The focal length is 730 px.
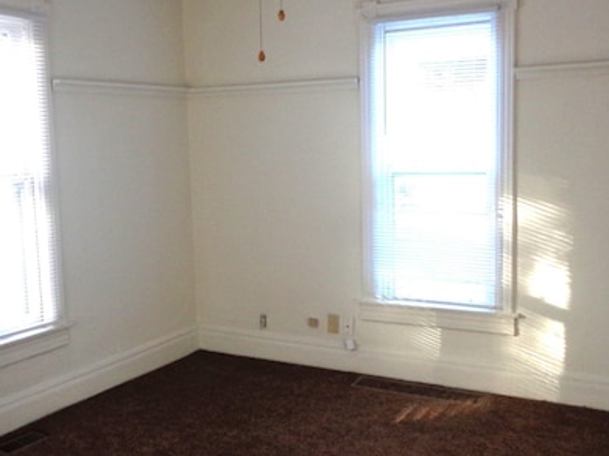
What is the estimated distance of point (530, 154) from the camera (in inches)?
168

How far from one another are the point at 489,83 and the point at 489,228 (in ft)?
2.76

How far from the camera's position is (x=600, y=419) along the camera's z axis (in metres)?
4.07

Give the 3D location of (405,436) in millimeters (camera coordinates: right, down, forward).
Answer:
(524, 1089, 3849)

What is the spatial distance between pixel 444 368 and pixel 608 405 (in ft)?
3.02

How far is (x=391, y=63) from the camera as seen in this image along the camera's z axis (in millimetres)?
4564

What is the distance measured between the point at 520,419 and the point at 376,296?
1170 mm

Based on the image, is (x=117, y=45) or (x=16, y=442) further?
(x=117, y=45)

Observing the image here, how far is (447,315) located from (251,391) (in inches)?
51.0

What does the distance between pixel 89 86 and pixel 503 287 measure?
273cm

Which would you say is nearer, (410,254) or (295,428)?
(295,428)

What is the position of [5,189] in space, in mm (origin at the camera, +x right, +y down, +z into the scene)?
(-1621, -211, 3853)

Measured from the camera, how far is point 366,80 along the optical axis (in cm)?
461

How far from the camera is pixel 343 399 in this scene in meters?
4.38

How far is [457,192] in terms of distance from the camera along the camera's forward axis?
447cm

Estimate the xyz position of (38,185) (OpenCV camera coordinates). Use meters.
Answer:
(-1.51, -0.24, 4.04)

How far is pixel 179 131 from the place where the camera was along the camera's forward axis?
17.1 feet

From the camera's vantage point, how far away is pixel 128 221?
4715 millimetres

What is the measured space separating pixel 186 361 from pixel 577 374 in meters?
2.53

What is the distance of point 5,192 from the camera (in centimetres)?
385
